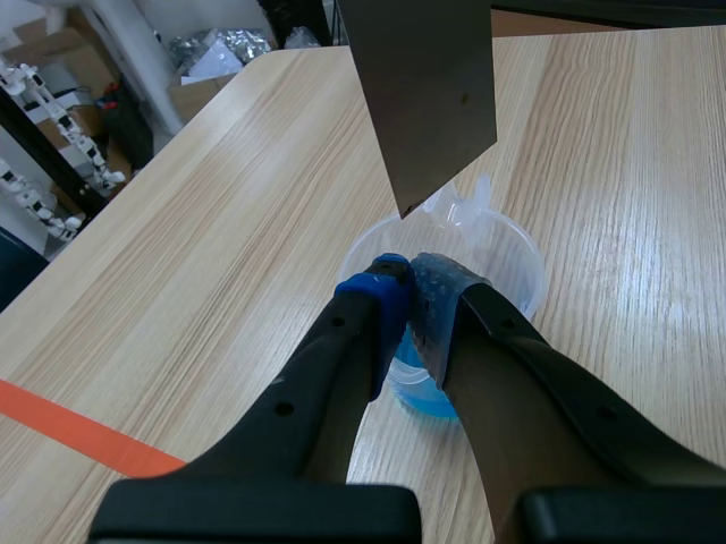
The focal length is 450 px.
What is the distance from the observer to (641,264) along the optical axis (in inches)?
11.20

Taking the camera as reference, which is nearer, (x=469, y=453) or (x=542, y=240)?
(x=469, y=453)

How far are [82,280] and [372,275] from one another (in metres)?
0.384

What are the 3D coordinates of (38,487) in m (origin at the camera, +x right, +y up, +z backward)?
(-0.204, -0.130, -0.274)

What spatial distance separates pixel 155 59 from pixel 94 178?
2.378ft

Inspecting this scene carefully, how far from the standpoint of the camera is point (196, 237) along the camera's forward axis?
0.402 m

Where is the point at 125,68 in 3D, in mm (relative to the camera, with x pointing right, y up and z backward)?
(-1155, 1014, -2113)

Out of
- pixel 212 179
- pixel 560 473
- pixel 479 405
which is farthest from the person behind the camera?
pixel 212 179

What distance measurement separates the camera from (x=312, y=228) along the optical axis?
37.6cm

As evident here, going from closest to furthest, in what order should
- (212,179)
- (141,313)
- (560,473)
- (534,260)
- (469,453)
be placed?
(560,473), (534,260), (469,453), (141,313), (212,179)

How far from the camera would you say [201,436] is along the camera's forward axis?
0.897ft

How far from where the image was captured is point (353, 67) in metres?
0.556

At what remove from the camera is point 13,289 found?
0.471 meters

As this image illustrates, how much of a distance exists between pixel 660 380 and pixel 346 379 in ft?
0.741

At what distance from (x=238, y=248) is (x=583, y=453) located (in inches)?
13.74

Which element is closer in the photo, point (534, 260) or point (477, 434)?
point (477, 434)

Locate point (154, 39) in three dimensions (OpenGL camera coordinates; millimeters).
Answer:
(-1002, 1141, -2086)

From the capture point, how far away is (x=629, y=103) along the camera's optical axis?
0.392 meters

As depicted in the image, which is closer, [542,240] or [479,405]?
[479,405]

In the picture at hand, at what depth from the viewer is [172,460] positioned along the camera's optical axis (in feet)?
0.873

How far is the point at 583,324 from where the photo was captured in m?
0.267

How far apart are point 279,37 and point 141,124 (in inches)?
31.34
